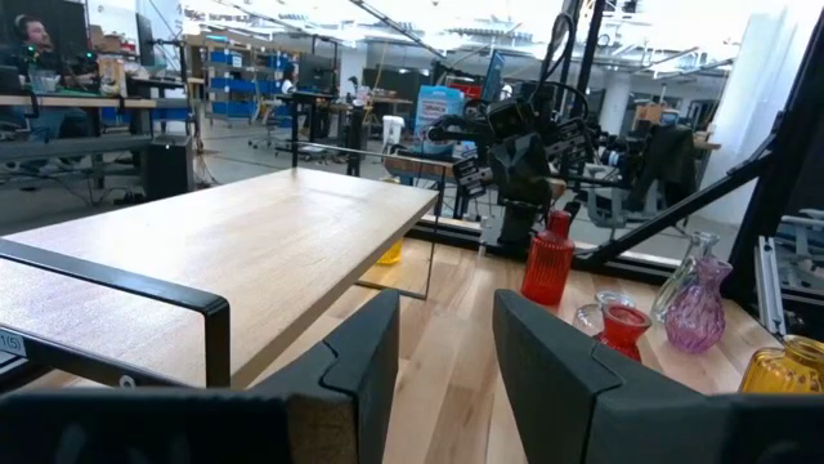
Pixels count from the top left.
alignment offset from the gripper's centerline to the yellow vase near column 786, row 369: Right: 29.5 cm / down: 16.4 cm
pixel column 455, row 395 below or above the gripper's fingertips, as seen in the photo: Below
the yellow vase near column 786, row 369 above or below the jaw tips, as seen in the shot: Below
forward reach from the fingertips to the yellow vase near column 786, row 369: 18.7 cm
